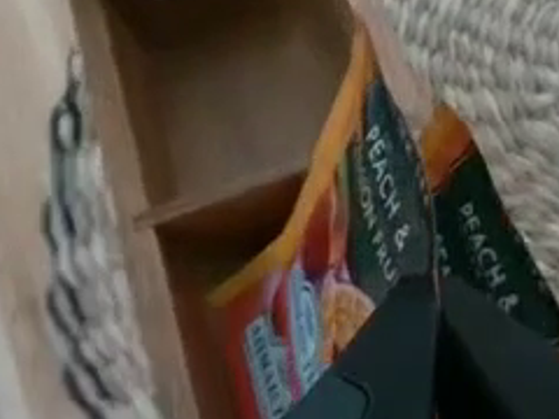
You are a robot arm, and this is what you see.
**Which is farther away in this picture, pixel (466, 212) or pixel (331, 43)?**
Pixel (331, 43).

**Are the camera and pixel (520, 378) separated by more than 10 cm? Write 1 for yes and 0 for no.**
0

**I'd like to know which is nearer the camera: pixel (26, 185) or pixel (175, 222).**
Pixel (175, 222).

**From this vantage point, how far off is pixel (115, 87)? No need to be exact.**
~20 cm.

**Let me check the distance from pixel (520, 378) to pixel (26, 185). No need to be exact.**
~21 cm.

